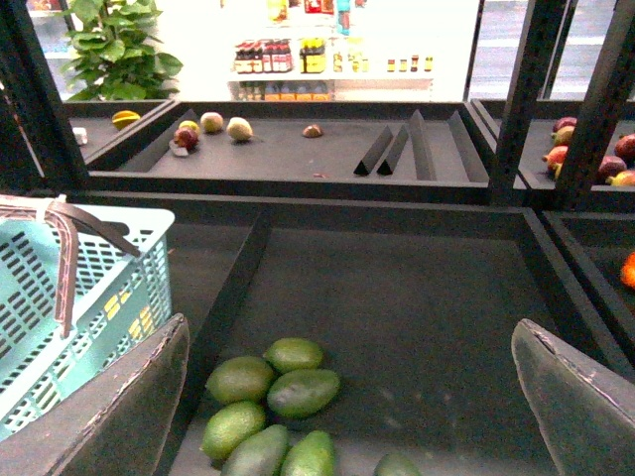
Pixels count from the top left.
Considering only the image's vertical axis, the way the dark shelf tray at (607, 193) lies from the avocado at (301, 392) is up.
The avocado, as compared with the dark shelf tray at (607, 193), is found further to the left in the image.
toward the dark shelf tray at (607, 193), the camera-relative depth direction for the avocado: farther
